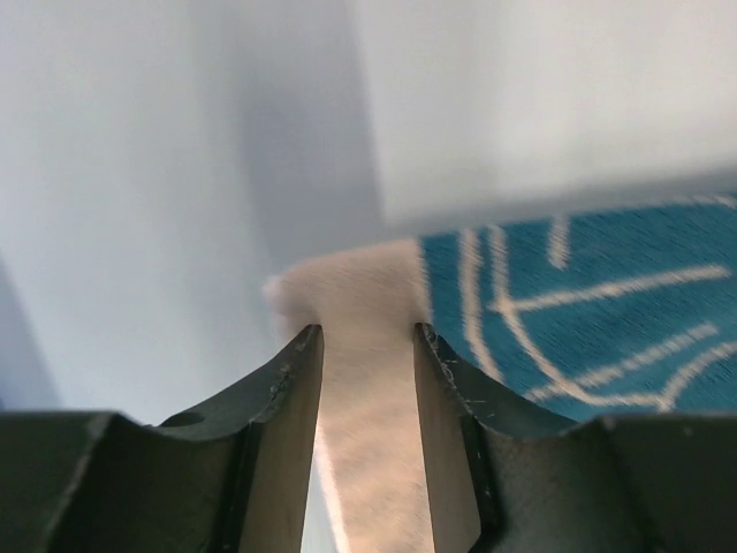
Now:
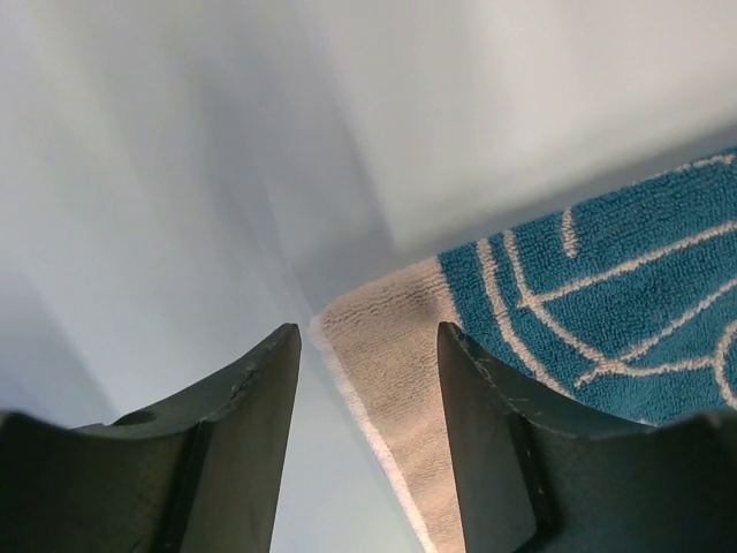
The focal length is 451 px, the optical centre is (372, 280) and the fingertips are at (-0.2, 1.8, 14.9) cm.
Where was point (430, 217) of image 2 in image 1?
[421, 192]
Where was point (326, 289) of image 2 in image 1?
[293, 248]
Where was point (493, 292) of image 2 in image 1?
[469, 288]
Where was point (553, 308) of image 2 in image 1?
[526, 317]
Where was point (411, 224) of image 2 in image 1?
[400, 195]
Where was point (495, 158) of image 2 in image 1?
[495, 142]
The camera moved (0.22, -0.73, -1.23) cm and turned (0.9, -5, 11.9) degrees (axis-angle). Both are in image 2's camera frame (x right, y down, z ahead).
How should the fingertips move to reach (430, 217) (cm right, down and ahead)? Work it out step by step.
Match in image 1: (421, 192)
Lens distortion: small
With the camera's turn undone = (421, 192) rotated by (-0.9, 5, -11.9) degrees = (442, 186)
Disparity in y = 186 - 217 = -31 px
Pixels from centre = 186 - 280 = -94 px
Depth = (focal length * move down - pixels from centre * move ahead) / disparity = (451 * (-0.73) - (-94) * (-1.23)) / (-31) = (-329.23 - 115.62) / (-31) = -444.85 / (-31) = 14.4 cm
Right of the camera = (x - centre x) * depth / focal length = (430 - 372) * 14.4 / 451 = 1.9 cm
Down from the camera = (y - centre y) * depth / focal length = (217 - 280) * 14.4 / 451 = -2.0 cm
From the fingertips = (right, down, depth) - fingertips = (1.9, -2.0, 14.4) - (-0.2, 1.8, 14.9) = (2.1, -3.8, -0.5) cm
If I closed now, would that point be between the fingertips? no
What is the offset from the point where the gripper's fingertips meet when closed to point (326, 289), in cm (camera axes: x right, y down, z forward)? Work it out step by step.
Match in image 1: (293, 248)
Lens distortion: small
With the camera's turn undone = (293, 248) rotated by (-0.9, 5, -11.9) degrees = (329, 268)
Disparity in y = 268 - 289 = -21 px
Pixels from centre = 268 - 280 = -12 px
Depth = (focal length * move down - pixels from centre * move ahead) / disparity = (451 * (-0.73) - (-12) * (-1.23)) / (-21) = (-329.23 - 14.76) / (-21) = -343.99 / (-21) = 16.4 cm
Right of the camera = (x - centre x) * depth / focal length = (326 - 372) * 16.4 / 451 = -1.7 cm
Down from the camera = (y - centre y) * depth / focal length = (289 - 280) * 16.4 / 451 = 0.3 cm
From the fingertips = (right, down, depth) - fingertips = (-1.7, 0.3, 16.4) - (-0.2, 1.8, 14.9) = (-1.5, -1.5, 1.5) cm
If I closed now, would that point be between the fingertips? no
